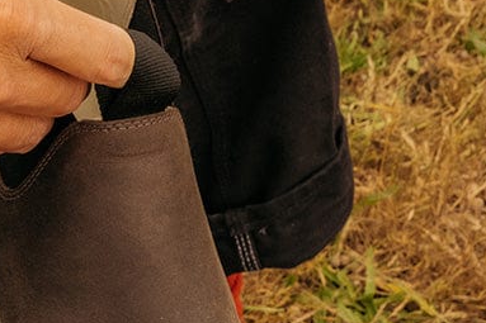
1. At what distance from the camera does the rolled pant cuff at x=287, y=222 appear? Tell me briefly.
30.6 inches, roughly.
